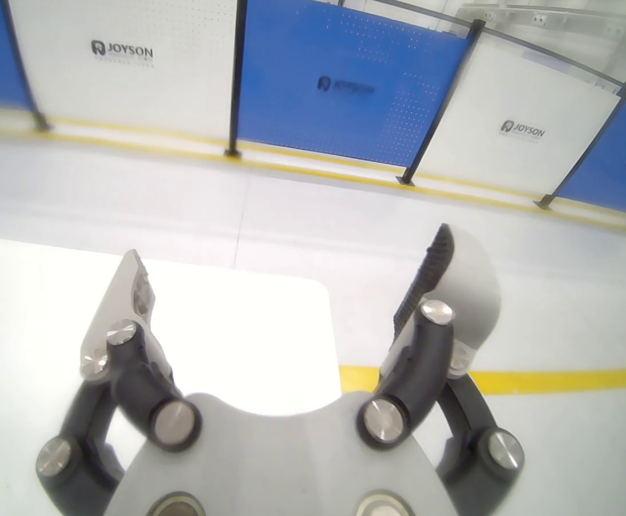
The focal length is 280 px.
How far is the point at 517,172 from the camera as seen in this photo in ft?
8.03

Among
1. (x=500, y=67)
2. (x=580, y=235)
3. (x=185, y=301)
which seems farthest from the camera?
(x=580, y=235)

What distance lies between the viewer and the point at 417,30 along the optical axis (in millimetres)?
1609

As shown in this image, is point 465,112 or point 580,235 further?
point 580,235

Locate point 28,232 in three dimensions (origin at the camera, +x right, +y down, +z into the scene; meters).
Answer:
(-1.359, -0.113, 1.142)

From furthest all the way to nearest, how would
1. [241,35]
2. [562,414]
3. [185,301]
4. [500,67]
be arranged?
1. [500,67]
2. [241,35]
3. [562,414]
4. [185,301]

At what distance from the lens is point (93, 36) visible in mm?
1407

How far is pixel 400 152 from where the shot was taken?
2.19 m

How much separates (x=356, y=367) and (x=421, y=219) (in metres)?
1.22

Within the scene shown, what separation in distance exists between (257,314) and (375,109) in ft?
6.45

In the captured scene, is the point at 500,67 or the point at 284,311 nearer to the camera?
the point at 284,311

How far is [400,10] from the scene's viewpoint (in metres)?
1.54

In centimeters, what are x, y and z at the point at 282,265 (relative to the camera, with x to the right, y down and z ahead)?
(-15.6, 3.7, 137.8)

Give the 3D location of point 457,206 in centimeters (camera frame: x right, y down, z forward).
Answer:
(110.6, -39.5, 217.9)

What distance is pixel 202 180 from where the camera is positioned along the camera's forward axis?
168.1 cm

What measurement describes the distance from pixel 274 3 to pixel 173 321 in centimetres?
188.6

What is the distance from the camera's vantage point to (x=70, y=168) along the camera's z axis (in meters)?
1.49

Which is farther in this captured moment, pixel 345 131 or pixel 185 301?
pixel 345 131

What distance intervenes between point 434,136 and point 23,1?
2887 millimetres

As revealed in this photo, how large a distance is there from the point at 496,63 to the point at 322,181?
1429mm

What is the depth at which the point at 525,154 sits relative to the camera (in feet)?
7.61

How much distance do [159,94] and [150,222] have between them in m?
1.02

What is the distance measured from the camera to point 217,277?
456mm
